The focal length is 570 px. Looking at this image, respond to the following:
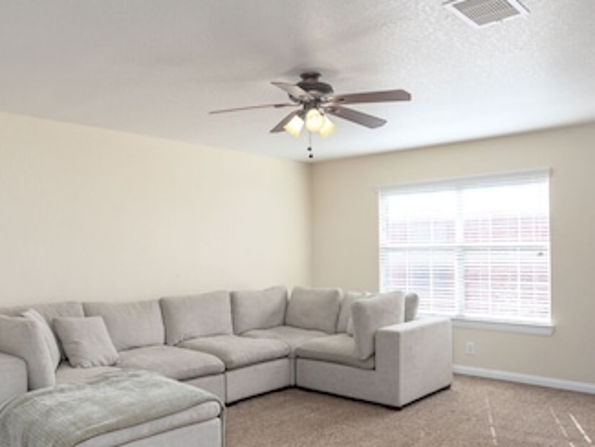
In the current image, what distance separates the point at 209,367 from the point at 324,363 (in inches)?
44.5

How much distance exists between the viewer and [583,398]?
5.20m

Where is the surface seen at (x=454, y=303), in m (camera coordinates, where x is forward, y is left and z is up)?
(6.31, -1.66, -0.86)

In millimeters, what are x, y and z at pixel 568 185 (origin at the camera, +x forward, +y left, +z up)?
(5583, -2469, 333)

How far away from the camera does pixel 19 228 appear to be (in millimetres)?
4481

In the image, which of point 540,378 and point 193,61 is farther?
point 540,378

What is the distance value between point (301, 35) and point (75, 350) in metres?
2.71

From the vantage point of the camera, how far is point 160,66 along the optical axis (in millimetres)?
3472

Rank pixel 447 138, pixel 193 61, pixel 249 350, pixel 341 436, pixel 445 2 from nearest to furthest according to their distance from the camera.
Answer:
pixel 445 2
pixel 193 61
pixel 341 436
pixel 249 350
pixel 447 138

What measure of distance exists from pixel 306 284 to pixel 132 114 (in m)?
3.60

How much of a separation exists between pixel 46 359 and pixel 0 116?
2.09m

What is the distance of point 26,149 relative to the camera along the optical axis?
4555mm

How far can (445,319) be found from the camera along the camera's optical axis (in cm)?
554

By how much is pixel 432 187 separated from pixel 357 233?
1.09m

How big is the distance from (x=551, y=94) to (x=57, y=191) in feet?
13.0

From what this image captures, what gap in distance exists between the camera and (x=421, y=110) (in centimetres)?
481

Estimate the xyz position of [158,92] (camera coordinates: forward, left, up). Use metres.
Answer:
(4.01, 0.99, 0.92)

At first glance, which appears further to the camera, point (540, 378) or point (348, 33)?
point (540, 378)

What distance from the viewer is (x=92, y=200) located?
198 inches

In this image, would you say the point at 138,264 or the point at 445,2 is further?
the point at 138,264

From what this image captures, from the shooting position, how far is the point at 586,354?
5.42 metres

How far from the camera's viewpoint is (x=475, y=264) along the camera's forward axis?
6.18 meters

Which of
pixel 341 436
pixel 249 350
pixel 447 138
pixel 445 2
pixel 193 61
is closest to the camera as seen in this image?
pixel 445 2
